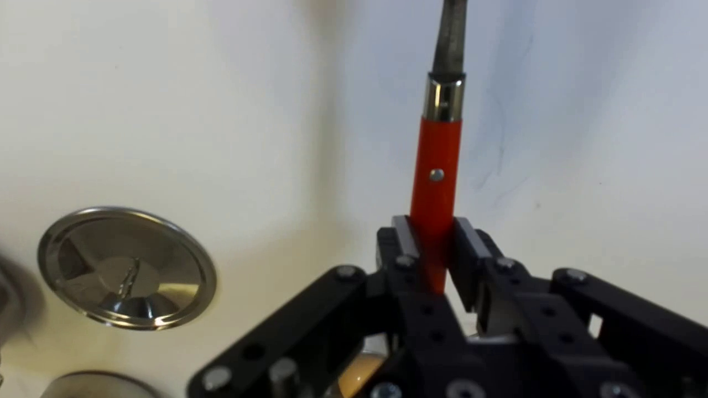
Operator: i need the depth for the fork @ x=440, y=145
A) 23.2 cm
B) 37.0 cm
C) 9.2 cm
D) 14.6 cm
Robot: D) 14.6 cm
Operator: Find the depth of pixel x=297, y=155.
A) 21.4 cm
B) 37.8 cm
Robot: A) 21.4 cm
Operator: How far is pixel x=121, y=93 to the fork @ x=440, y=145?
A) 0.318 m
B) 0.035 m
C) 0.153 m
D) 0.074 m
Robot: C) 0.153 m
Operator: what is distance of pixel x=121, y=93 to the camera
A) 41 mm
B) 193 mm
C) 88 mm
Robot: B) 193 mm
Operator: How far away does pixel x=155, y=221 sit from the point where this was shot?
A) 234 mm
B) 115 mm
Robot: A) 234 mm
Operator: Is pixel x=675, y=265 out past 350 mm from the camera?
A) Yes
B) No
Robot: B) No
